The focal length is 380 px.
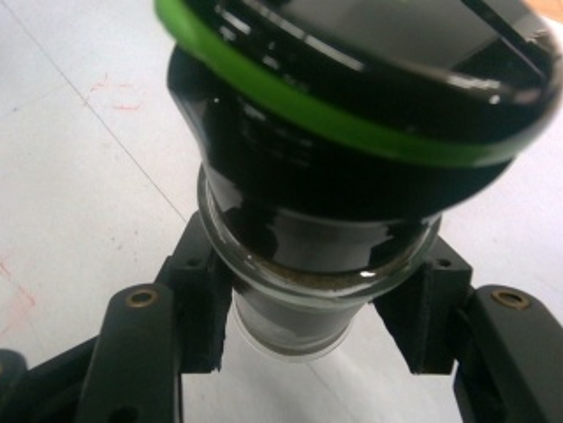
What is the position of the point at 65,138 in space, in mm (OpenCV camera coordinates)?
(-145, -49, 250)

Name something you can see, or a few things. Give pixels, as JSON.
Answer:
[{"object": "dark jar", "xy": [335, 177]}]

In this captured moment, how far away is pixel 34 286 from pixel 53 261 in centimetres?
1.5

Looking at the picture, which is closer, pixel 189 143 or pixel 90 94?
pixel 189 143

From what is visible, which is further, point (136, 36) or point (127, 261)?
point (136, 36)

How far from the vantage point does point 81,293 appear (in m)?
0.192

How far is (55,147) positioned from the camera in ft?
0.807

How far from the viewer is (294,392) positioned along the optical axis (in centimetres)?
16.4

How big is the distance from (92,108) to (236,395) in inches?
8.44

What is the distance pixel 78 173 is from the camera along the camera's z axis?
23.4cm

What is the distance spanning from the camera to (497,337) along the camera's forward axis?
0.059 meters

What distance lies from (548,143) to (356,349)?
0.167 meters

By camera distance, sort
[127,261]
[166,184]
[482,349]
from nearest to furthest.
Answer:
1. [482,349]
2. [127,261]
3. [166,184]

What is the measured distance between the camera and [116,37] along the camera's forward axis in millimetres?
305

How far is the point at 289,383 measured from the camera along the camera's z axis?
0.166m

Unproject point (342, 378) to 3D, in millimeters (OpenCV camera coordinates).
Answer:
(26, 72, 166)

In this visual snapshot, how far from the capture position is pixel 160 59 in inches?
11.33

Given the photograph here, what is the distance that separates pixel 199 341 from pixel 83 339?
140 mm
